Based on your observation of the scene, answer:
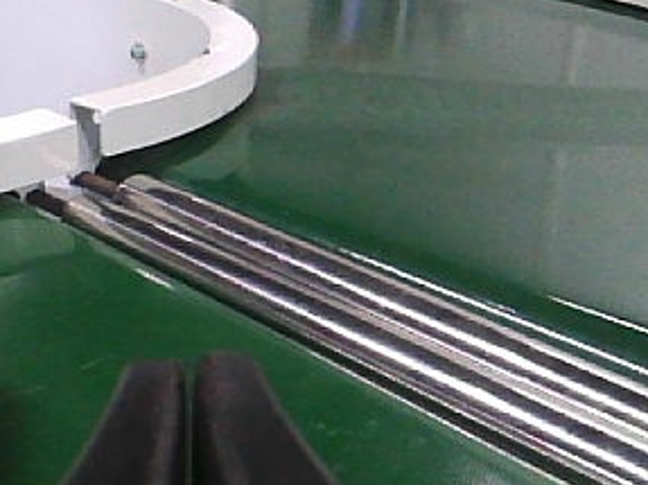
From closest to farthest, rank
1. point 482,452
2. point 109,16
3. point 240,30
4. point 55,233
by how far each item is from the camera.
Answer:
1. point 482,452
2. point 55,233
3. point 240,30
4. point 109,16

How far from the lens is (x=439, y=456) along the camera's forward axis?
17.55 inches

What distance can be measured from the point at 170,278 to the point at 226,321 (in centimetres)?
5.6

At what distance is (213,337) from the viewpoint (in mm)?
519

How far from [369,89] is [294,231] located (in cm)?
30.3

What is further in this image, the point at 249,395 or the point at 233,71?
the point at 233,71

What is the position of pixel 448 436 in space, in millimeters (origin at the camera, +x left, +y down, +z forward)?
(-48, 76, 458)

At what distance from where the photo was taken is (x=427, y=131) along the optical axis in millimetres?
822

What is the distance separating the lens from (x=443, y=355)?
517mm

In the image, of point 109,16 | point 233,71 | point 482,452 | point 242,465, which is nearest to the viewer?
point 242,465

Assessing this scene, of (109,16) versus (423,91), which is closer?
(423,91)

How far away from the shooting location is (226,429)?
10.3 cm

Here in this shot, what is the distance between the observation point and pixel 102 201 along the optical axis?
66.3 cm

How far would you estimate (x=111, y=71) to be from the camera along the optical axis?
1084 millimetres

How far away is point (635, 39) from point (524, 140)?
1.169ft

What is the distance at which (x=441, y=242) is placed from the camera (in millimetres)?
638

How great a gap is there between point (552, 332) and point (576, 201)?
0.584 feet

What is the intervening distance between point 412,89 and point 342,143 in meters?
0.163

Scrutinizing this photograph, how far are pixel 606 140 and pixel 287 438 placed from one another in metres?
0.745

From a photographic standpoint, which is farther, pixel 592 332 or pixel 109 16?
pixel 109 16

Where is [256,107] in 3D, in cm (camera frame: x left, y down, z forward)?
(5.2, -10.6, 87.0)

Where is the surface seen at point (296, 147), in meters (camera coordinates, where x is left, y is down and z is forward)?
(0.018, -0.066, 0.779)

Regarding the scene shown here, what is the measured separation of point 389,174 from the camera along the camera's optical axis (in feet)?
2.410
